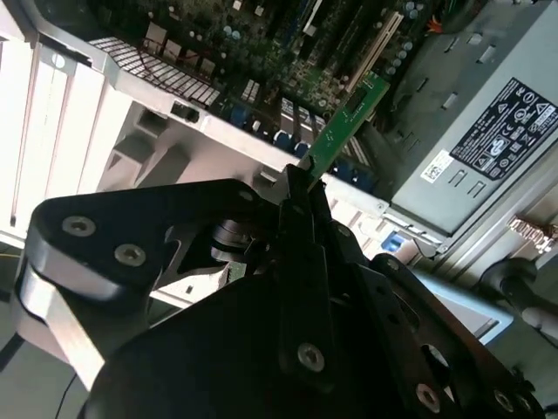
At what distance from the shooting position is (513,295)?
504 mm

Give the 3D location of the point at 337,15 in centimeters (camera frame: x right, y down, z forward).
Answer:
(6.0, -19.1, 34.3)

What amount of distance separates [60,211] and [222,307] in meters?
0.041

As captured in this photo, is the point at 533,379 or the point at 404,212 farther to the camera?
the point at 533,379

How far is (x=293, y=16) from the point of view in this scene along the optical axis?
0.345 metres

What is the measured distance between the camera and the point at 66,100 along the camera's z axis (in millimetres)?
410

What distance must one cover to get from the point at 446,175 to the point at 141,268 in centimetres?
25.7

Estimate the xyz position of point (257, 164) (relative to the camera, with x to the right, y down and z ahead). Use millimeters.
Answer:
(-26, -54, 442)

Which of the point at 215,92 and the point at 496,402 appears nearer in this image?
the point at 496,402

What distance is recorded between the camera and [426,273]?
1.651ft

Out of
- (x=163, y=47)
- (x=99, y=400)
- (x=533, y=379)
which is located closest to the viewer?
(x=99, y=400)

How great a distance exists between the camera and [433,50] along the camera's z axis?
0.328 m

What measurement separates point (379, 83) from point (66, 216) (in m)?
0.127

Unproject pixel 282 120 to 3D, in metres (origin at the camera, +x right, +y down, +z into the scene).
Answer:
(0.004, -0.078, 0.313)

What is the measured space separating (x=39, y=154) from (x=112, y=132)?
0.110 m

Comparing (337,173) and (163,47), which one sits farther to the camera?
(163,47)

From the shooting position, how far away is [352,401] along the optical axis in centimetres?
6.8

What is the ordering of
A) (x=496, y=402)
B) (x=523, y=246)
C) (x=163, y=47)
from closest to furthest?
(x=496, y=402)
(x=163, y=47)
(x=523, y=246)

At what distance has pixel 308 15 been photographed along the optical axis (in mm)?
286

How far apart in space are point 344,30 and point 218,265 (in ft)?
1.057

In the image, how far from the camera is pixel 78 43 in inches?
9.38

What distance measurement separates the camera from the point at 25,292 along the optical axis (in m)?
0.077

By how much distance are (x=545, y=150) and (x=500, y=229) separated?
27.1cm
